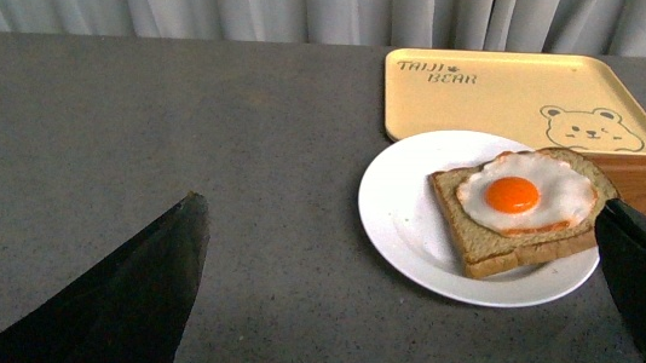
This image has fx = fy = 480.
1. Would the gripper have to move left or right to meet the plate @ (x=399, y=206)? Format: JSON
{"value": "right"}
2. How much farther forward along the tool axis is the plate @ (x=399, y=206) than the fingertips in cm? Format: JSON
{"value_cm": 24.7}
